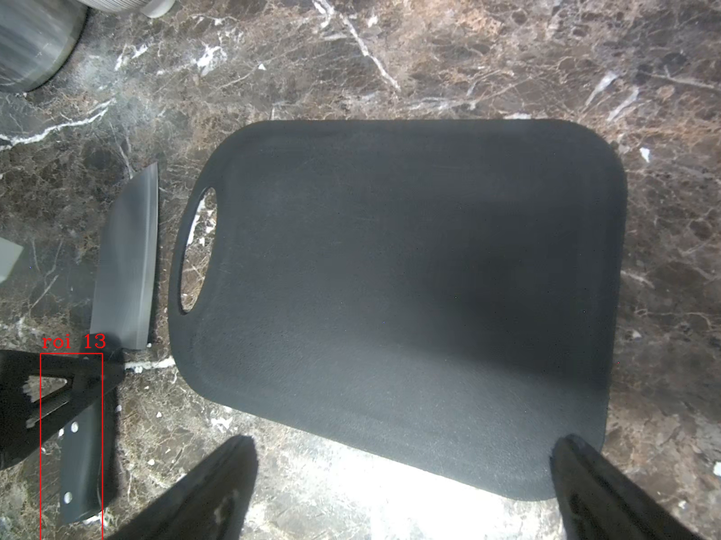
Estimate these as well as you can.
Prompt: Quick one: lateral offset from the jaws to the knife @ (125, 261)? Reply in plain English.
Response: For the knife @ (125, 261): 238 millimeters left.

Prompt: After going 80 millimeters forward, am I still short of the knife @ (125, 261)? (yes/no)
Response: Yes.

